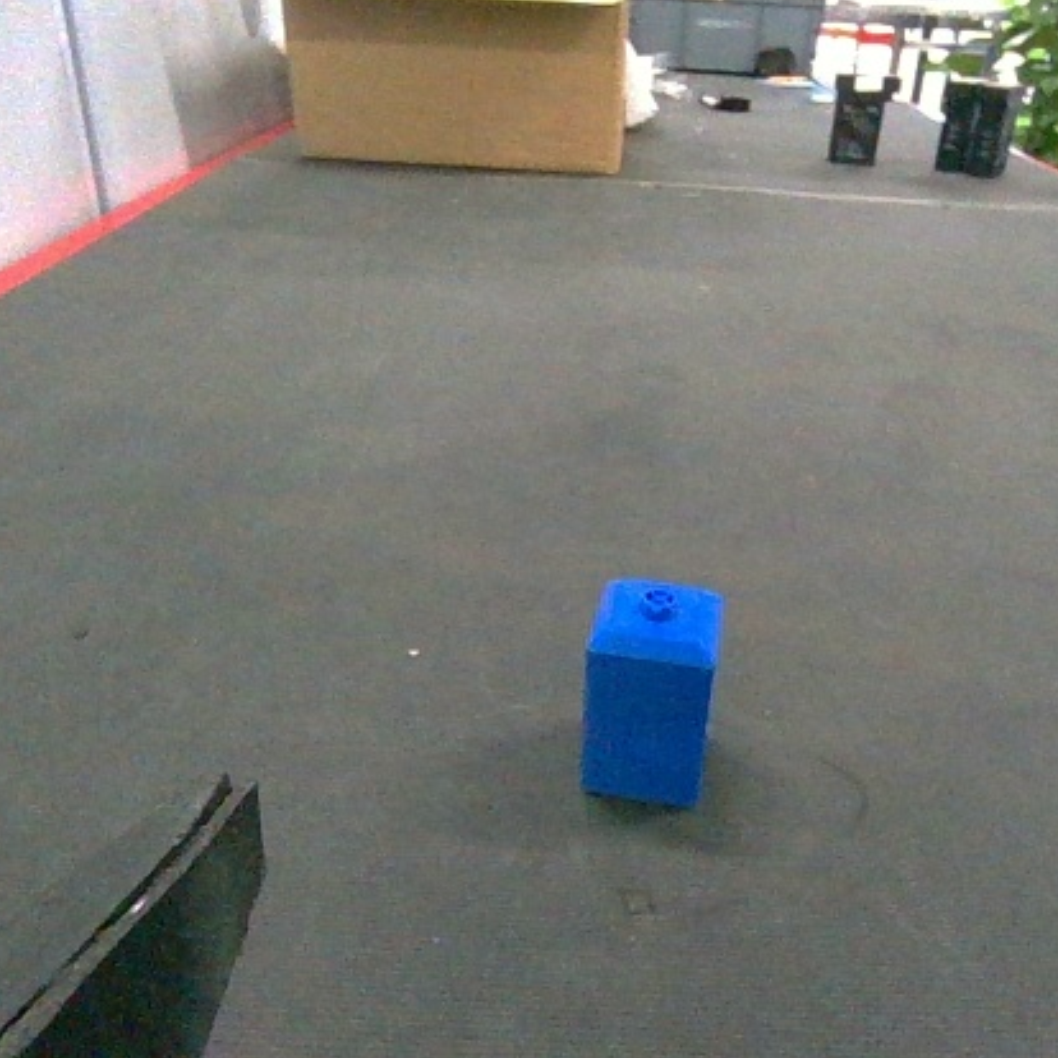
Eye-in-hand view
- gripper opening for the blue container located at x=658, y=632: 4.4 cm.
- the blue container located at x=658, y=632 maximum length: 8.2 cm.
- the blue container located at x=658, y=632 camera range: 36.1 cm.
